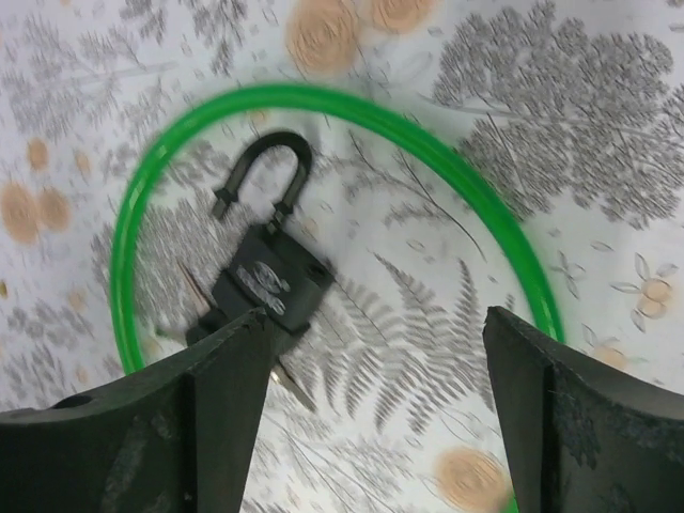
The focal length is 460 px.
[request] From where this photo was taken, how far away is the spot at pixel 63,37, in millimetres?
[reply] About 300mm from the camera.
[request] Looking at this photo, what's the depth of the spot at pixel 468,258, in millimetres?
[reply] It's 212mm away.
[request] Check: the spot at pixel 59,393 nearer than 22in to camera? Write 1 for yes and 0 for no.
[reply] 1
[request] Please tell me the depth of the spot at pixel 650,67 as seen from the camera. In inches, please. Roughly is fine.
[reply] The depth is 6in.
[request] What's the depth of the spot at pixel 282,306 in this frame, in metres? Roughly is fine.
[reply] It's 0.23m away.
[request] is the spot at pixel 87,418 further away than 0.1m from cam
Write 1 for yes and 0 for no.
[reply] 0
